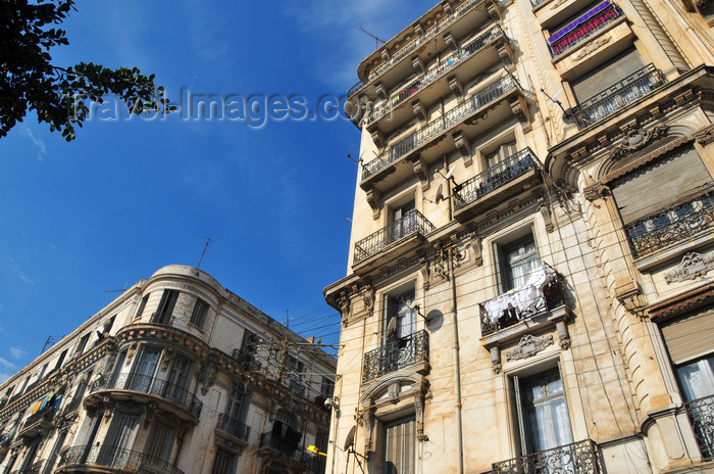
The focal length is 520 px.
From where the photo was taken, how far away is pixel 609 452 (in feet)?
31.7

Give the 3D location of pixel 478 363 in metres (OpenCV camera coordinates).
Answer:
(3.08, 3.18, 13.05)

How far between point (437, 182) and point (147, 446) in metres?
18.2

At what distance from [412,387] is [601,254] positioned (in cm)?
587

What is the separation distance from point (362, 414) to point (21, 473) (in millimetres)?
25269

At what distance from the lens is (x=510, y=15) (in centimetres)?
2105

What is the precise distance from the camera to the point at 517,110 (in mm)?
17094

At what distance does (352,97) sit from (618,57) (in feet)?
42.1

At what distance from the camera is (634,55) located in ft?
49.3

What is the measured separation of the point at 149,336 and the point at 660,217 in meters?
24.2

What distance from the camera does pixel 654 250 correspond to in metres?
10.8

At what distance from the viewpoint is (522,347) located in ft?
40.4

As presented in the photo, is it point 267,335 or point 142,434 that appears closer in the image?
point 142,434

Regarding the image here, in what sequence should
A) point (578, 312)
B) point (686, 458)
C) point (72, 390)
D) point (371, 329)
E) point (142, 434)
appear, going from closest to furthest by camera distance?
point (686, 458) → point (578, 312) → point (371, 329) → point (142, 434) → point (72, 390)

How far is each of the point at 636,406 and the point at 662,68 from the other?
8.96 meters

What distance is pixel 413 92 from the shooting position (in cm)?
2228

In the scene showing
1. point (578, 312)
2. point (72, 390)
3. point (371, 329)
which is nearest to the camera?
point (578, 312)

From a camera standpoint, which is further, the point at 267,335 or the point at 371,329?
the point at 267,335

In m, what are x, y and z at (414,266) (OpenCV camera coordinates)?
(1.88, 0.95, 16.88)

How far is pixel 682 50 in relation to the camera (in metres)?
14.0

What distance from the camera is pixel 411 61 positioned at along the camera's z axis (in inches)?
929

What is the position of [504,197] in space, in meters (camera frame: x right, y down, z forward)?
(4.33, -1.15, 15.16)

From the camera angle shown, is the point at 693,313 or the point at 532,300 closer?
the point at 693,313
